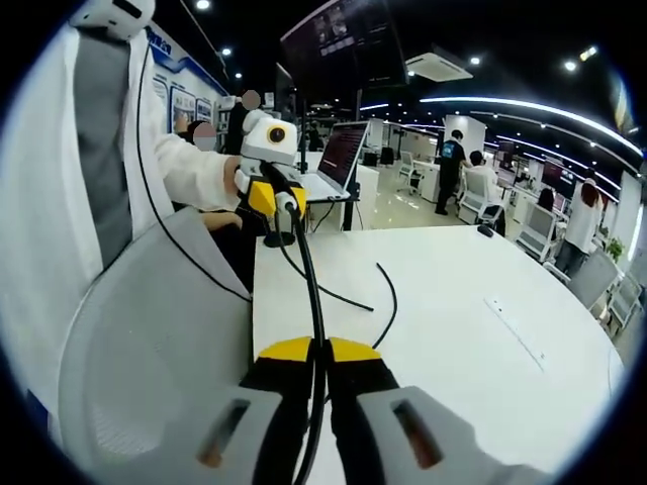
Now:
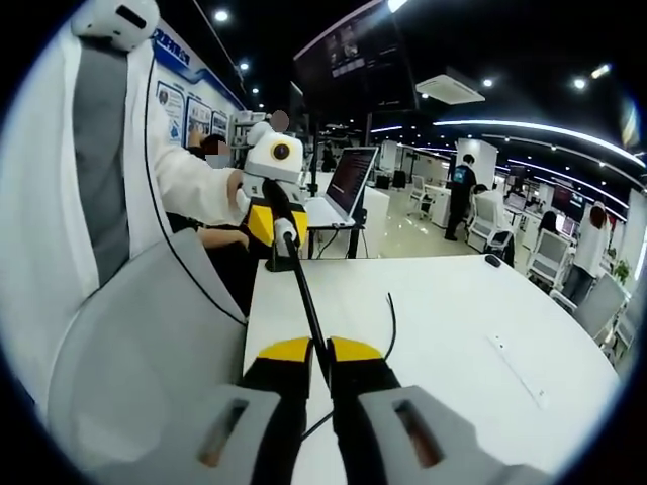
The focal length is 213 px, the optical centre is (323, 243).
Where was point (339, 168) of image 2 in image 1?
[330, 144]
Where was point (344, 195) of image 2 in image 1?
[337, 169]
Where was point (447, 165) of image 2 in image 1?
[435, 141]
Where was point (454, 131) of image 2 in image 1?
[441, 108]
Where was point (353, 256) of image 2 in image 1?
[348, 228]
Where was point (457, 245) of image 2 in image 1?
[448, 219]
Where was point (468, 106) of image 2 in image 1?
[456, 83]
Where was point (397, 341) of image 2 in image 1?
[399, 311]
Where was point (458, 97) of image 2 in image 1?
[445, 75]
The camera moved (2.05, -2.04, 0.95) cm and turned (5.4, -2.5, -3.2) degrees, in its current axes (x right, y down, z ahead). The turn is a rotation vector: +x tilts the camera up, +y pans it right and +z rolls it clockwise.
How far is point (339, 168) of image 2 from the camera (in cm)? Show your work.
In image 1: (330, 144)
Lens distortion: too large to triangulate
Depth ≈ 85.2 cm
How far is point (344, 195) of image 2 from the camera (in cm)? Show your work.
In image 1: (337, 169)
Lens distortion: small
Corrected for the turn = (337, 169) rotated by (-5.4, 2.5, 3.2) degrees = (349, 192)
Shift in x = 349 - 344 = 5 px, too small to triangulate
Depth ≈ 71.6 cm
